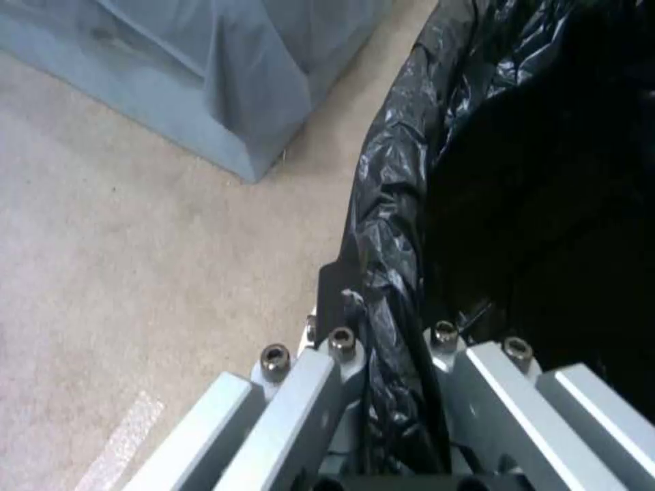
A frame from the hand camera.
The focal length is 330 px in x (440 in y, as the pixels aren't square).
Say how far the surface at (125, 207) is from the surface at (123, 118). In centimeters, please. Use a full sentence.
Taking depth into account, the surface at (125, 207) and the surface at (123, 118) are 24.5 centimeters apart.

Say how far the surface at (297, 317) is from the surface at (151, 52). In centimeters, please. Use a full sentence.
Taking depth into account, the surface at (297, 317) and the surface at (151, 52) are 43.4 centimeters apart.

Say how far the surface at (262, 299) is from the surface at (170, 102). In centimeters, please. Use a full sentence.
Taking depth into account, the surface at (262, 299) and the surface at (170, 102) are 35.4 centimeters apart.

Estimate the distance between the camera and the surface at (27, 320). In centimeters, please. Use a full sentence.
From where the picture was taken, the surface at (27, 320) is about 57.5 centimeters away.

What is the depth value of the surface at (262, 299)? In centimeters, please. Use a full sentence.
The distance between the camera and the surface at (262, 299) comes out to 55.7 centimeters.

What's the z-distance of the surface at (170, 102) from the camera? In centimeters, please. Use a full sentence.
The distance between the lens and the surface at (170, 102) is 65.1 centimeters.

